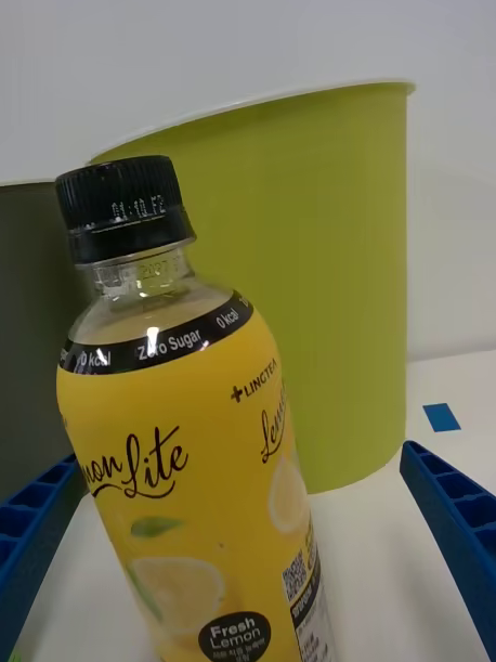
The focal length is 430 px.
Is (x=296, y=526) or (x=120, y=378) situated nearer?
(x=120, y=378)

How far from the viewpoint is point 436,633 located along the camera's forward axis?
18.3cm

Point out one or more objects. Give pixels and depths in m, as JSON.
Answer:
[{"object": "light green bin", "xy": [322, 280], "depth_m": 0.225}, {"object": "yellow bottle", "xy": [182, 464], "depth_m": 0.099}]

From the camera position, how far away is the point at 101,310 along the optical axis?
106 mm

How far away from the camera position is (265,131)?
0.621 feet

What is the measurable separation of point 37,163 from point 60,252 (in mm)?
148

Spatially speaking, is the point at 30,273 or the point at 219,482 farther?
the point at 30,273

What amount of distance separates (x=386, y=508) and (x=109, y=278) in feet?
0.742

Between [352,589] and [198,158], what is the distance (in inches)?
8.75

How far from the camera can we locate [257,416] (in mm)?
106

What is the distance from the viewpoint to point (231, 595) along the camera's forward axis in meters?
0.113

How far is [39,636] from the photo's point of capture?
0.722 ft

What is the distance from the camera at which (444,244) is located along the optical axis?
0.389 meters

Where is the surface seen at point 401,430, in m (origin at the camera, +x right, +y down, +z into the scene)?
(0.110, 0.072, 0.304)

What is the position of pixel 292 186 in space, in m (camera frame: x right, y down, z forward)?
(0.021, -0.069, 0.203)

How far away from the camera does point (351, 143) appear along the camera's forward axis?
0.205 m

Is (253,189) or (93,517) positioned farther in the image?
(93,517)

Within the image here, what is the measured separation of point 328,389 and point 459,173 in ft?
0.815
